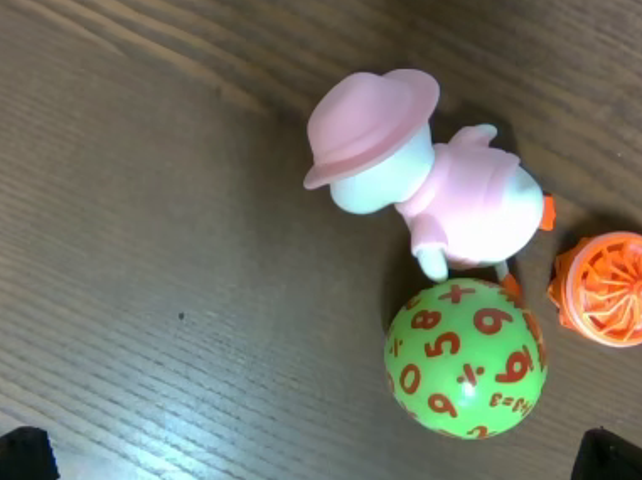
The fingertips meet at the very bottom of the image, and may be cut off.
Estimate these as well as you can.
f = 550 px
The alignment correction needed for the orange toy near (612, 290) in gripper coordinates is 13.9 centimetres to the right and 4.5 centimetres down.
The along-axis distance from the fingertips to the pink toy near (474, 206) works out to 14.0 centimetres.
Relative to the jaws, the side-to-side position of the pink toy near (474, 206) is 7.0 centimetres to the right.
